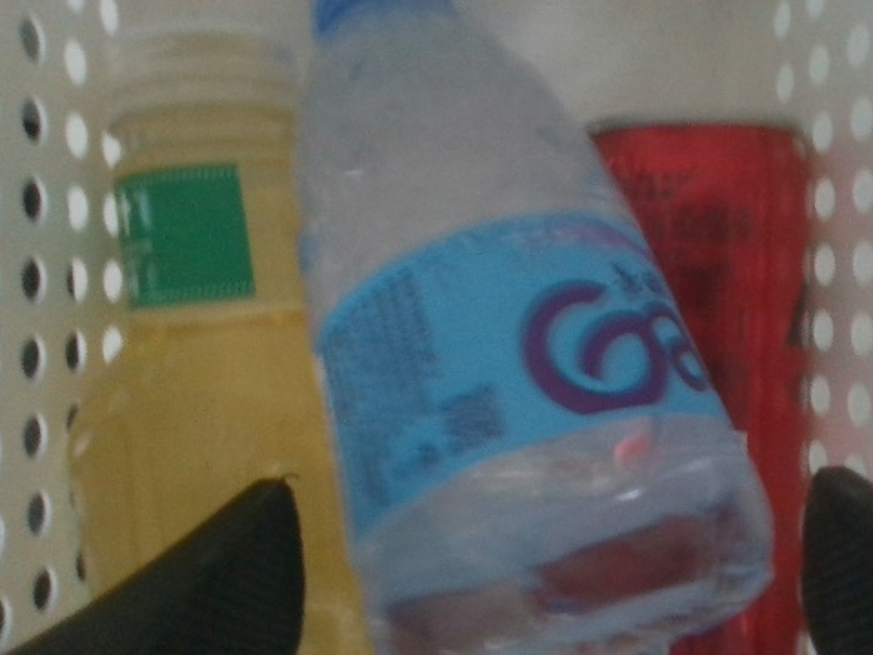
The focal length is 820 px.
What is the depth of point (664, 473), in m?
0.12
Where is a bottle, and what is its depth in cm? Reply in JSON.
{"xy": [557, 515], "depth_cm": 11.6}
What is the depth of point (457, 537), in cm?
11.6
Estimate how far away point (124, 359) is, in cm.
18.0
